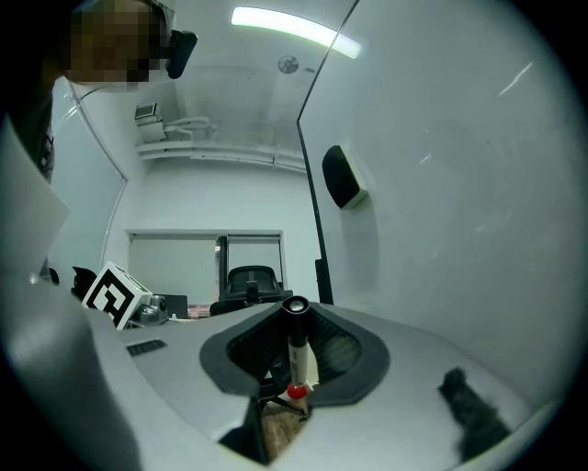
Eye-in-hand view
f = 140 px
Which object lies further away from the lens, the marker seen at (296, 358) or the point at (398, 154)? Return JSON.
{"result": "point at (398, 154)"}
